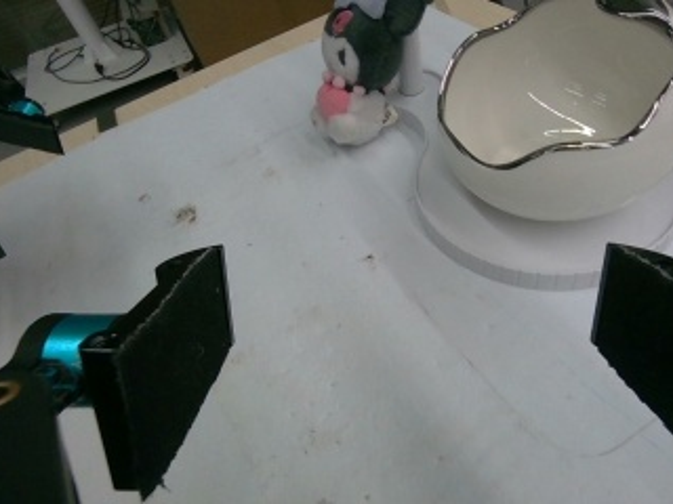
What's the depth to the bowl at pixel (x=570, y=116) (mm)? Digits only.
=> 283
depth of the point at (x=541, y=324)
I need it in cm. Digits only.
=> 24.0
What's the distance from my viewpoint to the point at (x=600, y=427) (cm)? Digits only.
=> 20.1
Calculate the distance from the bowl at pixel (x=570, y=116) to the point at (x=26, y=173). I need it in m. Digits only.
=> 0.503
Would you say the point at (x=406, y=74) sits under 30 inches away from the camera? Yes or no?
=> yes
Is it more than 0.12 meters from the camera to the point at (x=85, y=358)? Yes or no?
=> no
